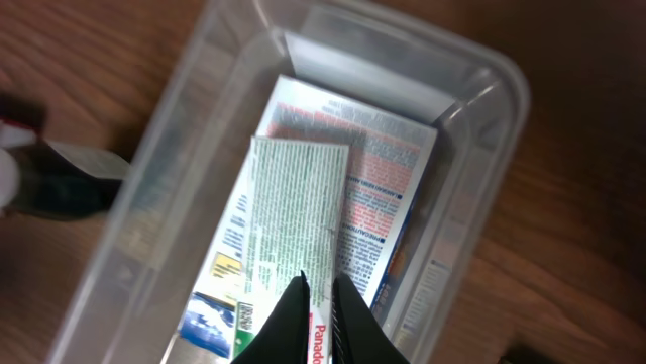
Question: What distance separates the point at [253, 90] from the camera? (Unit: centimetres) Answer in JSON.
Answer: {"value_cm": 23.0}

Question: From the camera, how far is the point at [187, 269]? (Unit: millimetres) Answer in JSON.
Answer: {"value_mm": 227}

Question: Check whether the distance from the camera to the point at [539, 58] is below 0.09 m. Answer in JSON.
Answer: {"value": false}

